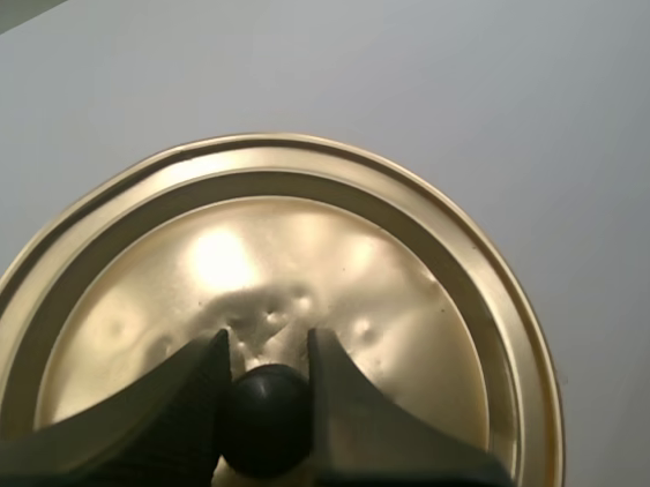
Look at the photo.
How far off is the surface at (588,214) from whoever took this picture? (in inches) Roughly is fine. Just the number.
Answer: 15
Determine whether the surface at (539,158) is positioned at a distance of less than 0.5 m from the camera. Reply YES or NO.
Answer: YES.
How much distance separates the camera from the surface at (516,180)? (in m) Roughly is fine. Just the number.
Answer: 0.36
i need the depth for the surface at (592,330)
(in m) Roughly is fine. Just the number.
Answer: 0.39
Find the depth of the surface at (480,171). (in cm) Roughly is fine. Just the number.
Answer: 36
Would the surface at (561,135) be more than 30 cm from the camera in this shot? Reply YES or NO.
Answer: YES.
